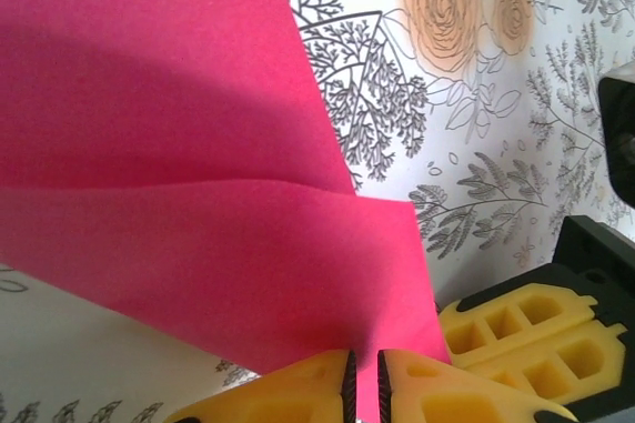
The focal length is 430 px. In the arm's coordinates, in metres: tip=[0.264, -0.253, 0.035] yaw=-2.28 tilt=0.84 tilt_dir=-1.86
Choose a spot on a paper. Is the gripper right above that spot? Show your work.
Paper: at (201, 164)
Where the gripper would land: (364, 366)
Error right in the image ≈ -0.031 m
Error up in the image ≈ 0.045 m
Image right, in the arm's axes = (cos(yaw), sin(yaw)) = (cos(-2.28), sin(-2.28)) = (-0.651, -0.759)
Image up, in the arm's axes = (-sin(yaw), cos(yaw)) = (0.759, -0.651)
Move = error right × image right + error up × image up = -0.031 × (-0.651, -0.759) + 0.045 × (0.759, -0.651) = (0.054, -0.006) m
Goal = tip + move = (0.264, -0.253) + (0.054, -0.006) = (0.318, -0.259) m
Length of the move = √(0.054² + (-0.006)²) = 0.054 m
Lined up (within 0.02 m)? 0.054 ≥ 0.02, so no
